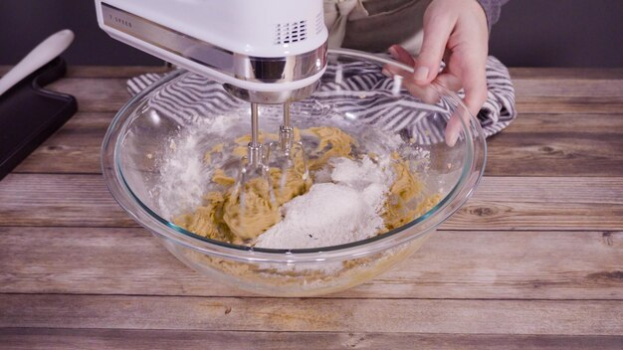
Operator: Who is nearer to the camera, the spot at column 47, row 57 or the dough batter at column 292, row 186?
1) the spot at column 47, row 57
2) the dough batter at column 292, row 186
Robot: 2
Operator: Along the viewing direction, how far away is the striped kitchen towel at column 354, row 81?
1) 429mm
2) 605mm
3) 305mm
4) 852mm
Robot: 4
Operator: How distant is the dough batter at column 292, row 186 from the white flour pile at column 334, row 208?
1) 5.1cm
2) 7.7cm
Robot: 1
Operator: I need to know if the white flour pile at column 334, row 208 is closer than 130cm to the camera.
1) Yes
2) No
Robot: 1
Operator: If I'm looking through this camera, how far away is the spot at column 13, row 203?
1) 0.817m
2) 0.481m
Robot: 1
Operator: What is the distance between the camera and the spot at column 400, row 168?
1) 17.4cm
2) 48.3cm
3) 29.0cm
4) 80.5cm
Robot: 4
